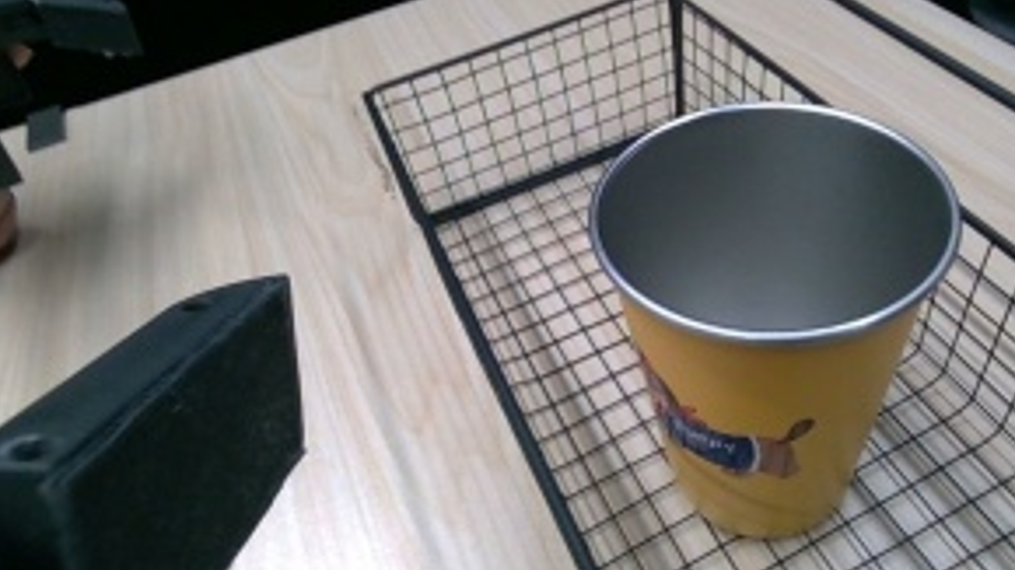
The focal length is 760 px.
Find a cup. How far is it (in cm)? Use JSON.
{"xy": [764, 337], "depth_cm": 15.1}
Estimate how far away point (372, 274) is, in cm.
34.5
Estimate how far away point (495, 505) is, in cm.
25.8
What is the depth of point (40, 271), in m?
0.375
